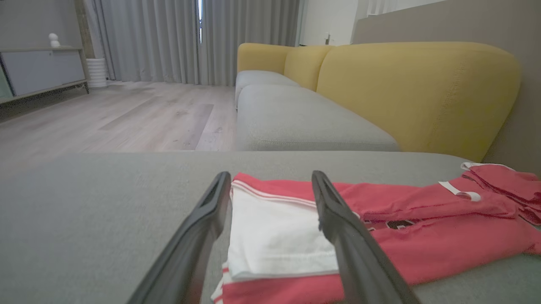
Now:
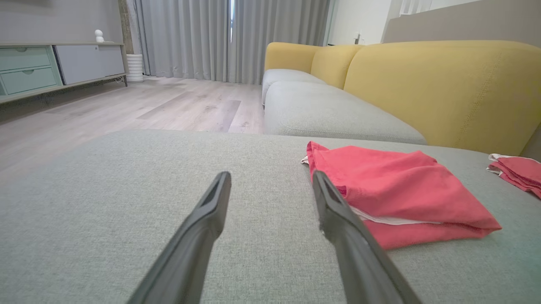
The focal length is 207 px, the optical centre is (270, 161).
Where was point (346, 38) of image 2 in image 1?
[317, 38]
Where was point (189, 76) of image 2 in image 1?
[158, 79]
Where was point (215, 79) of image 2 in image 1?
[186, 82]
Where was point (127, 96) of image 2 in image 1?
[88, 104]
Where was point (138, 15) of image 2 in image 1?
[98, 16]
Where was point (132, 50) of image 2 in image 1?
[92, 54]
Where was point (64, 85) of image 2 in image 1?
[14, 96]
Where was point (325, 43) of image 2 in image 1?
[297, 43]
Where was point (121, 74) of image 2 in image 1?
[80, 81]
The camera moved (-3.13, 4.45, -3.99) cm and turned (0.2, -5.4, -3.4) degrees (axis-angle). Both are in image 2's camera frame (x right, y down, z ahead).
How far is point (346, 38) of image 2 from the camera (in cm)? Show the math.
Match in image 1: (317, 38)
Lens distortion: small
With the camera's turn undone = (317, 38) rotated by (-0.2, 5.4, 3.4) degrees = (345, 39)
Disparity in x = 345 - 346 = -1 px, too small to triangulate
Depth: about 233.9 cm
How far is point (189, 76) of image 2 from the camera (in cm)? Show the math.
Match in image 1: (158, 79)
Lens distortion: small
With the camera's turn undone = (158, 79) rotated by (-0.2, 5.4, 3.4) degrees = (187, 78)
Disparity in x = 187 - 189 = -2 px, too small to triangulate
Depth: about 344.9 cm
